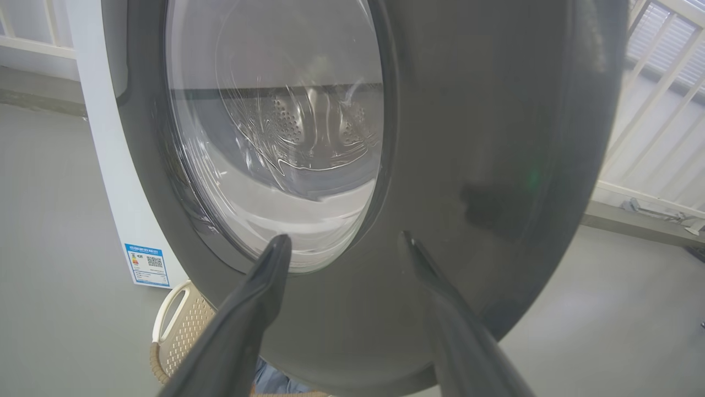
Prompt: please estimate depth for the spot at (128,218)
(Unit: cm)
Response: 45.9 cm from the camera.

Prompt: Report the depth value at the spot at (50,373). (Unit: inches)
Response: Roughly 15.8 in from the viewpoint.

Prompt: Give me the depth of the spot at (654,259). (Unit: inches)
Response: It's roughly 48.9 in from the lens.

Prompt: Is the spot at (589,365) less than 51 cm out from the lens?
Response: No

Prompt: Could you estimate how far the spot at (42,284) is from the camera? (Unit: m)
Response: 0.511 m.

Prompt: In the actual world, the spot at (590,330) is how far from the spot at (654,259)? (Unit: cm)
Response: Roughly 90.6 cm.

